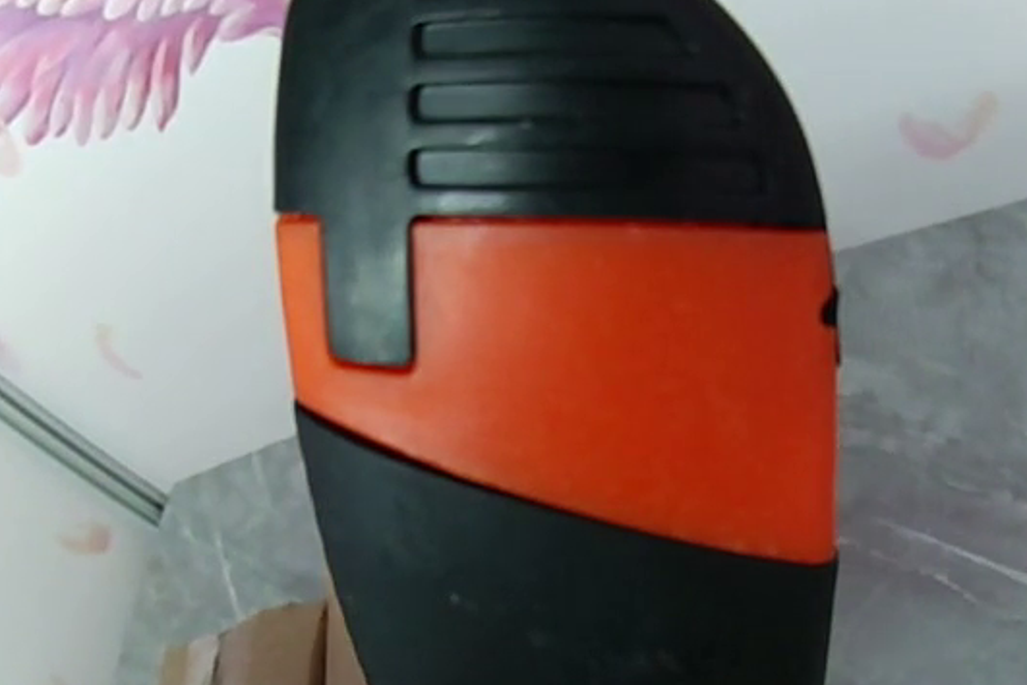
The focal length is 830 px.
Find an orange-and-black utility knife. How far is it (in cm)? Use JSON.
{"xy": [561, 455], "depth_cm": 5.1}
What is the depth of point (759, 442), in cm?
5.2
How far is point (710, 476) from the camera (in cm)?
5.2
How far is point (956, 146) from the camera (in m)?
0.437
